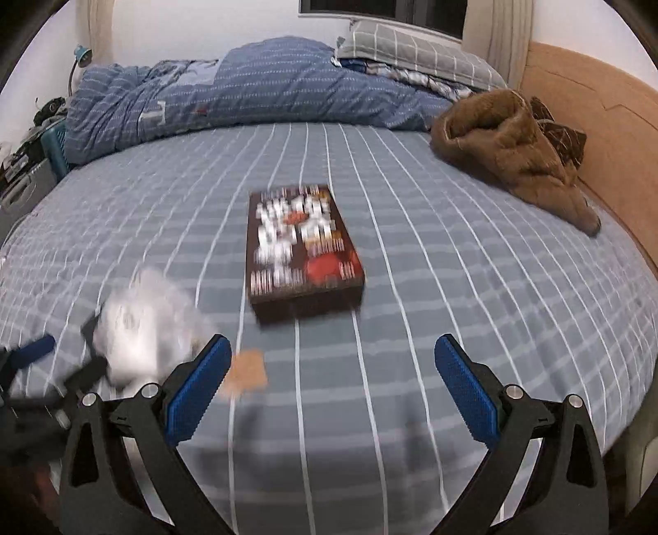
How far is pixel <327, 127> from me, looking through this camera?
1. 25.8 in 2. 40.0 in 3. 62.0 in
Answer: 1. 25.8 in
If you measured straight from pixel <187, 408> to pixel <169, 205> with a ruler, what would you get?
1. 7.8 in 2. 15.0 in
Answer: 2. 15.0 in
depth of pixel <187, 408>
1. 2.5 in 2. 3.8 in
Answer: 1. 2.5 in
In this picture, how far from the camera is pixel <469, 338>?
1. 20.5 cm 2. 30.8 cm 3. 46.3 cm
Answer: 1. 20.5 cm
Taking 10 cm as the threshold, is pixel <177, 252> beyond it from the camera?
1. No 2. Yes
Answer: 2. Yes
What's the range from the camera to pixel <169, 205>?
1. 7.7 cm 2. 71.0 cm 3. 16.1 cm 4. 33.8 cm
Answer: 4. 33.8 cm
